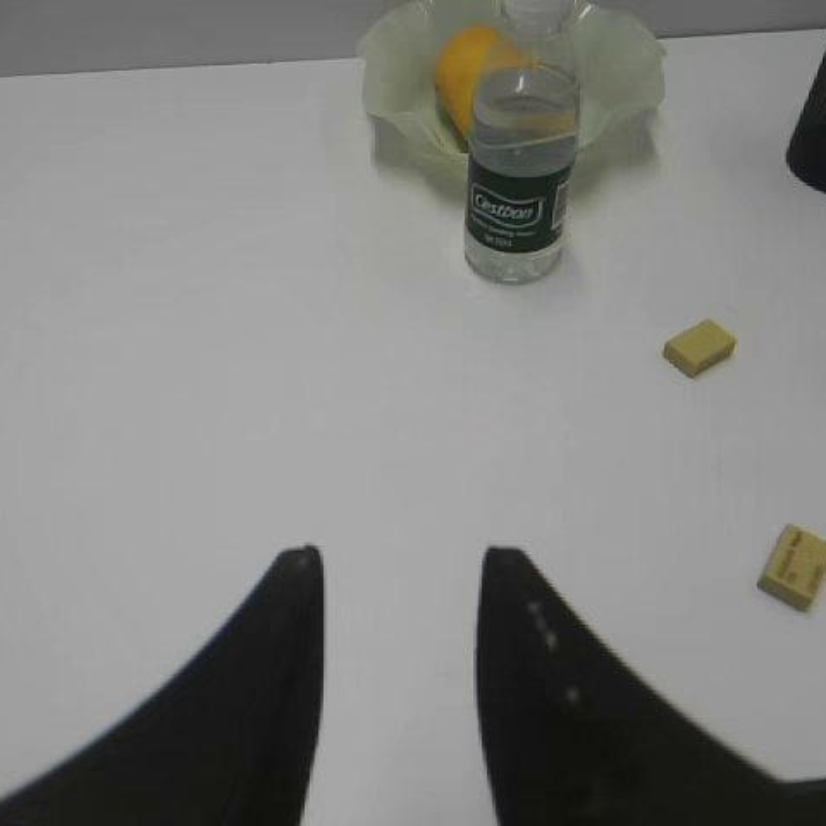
[INFO] the bottle fingertip range: 360 millimetres
[INFO] required lateral move for the yellow eraser @ (790, 577): Right
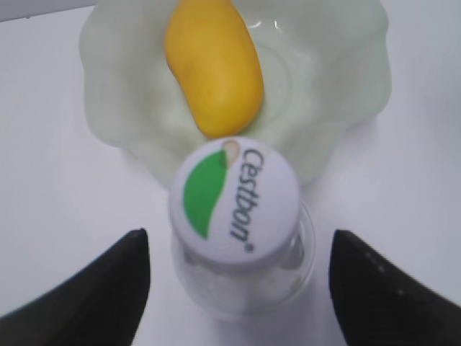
[INFO] the yellow mango fingertip range: 147 millimetres
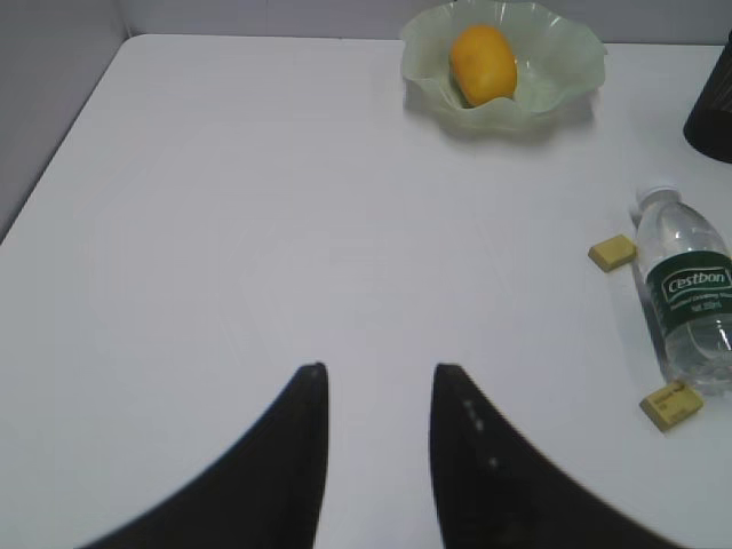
[INFO] the bottle fingertip range: 343 millimetres
